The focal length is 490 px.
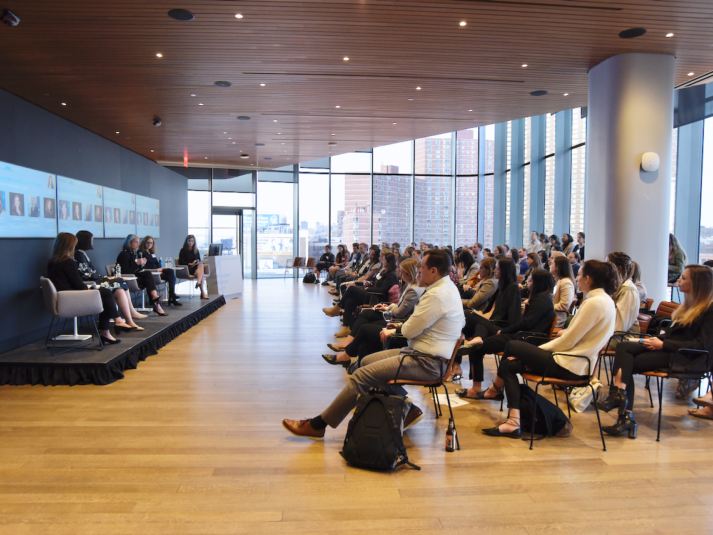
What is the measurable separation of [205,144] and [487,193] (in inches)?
393

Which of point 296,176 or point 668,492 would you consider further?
point 296,176

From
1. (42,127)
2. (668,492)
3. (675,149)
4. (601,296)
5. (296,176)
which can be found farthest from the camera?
(296,176)

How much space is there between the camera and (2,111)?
5.96 meters

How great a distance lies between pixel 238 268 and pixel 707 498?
11.0 metres

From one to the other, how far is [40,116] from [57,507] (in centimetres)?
629

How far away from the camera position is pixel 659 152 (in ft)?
19.9

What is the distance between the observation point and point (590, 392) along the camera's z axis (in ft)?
13.4

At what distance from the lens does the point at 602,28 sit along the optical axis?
501 cm

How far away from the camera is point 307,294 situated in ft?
41.6

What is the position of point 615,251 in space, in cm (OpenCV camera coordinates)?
(321, -20, 614)

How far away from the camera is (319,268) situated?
15626 mm

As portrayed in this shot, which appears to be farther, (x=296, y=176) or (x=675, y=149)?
(x=296, y=176)

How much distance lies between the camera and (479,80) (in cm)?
674

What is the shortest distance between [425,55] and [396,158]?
1184 centimetres

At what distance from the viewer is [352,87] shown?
6.95 m

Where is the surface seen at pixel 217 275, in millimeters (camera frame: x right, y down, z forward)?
(-3217, 174, 11212)

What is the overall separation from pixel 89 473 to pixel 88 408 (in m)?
1.38

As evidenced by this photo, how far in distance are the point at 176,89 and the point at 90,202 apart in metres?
2.87

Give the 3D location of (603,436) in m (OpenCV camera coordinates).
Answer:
(1.83, 1.25, 3.66)

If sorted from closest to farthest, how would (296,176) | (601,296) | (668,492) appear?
(668,492), (601,296), (296,176)

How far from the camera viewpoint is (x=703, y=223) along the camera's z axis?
8.69 metres
